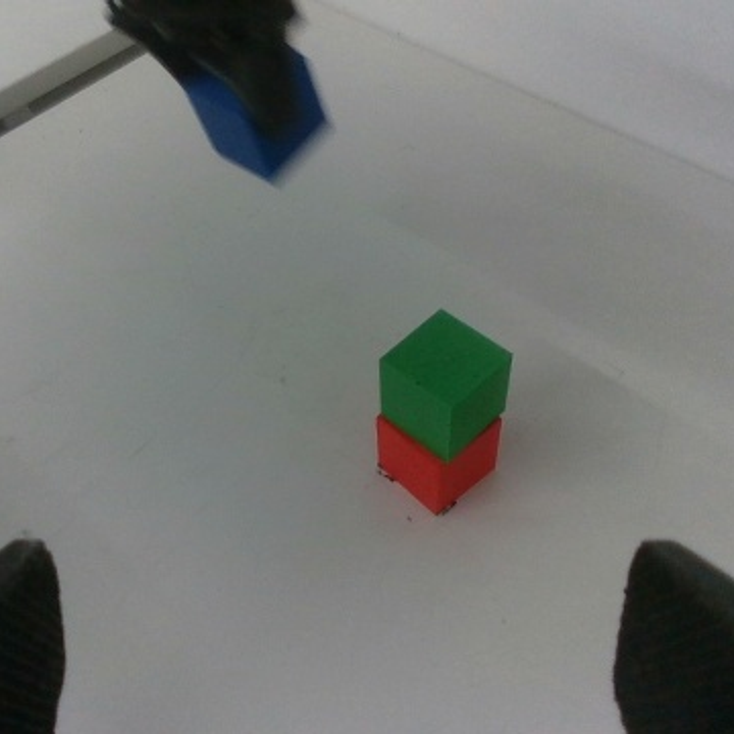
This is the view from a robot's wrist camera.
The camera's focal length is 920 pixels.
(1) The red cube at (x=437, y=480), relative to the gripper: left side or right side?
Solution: Right.
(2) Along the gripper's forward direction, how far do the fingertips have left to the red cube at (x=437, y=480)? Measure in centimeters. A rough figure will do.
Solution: 35 cm.
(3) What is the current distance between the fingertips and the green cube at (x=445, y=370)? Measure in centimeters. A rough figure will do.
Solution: 35 cm.
